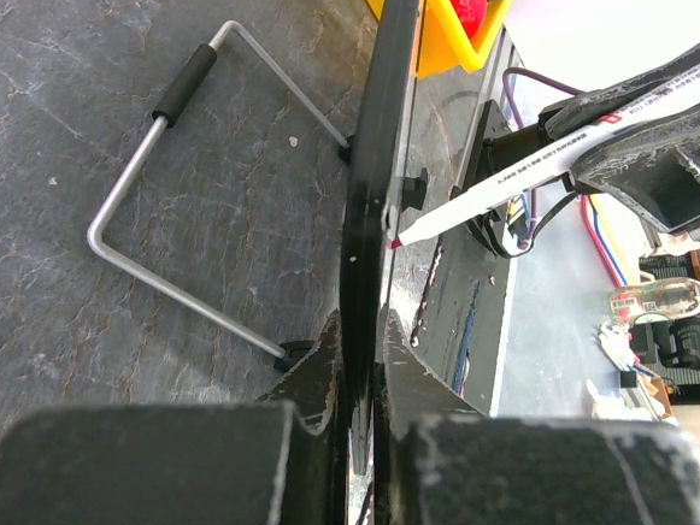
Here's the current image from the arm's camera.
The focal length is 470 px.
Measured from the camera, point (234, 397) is 8.6 inches away.
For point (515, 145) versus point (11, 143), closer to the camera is point (11, 143).
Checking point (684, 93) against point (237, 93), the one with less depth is point (684, 93).
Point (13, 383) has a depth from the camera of 6.2 inches.
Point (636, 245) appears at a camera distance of 40.1 inches.
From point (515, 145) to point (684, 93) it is 12.8 inches.
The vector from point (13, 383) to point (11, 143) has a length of 3.3 inches.
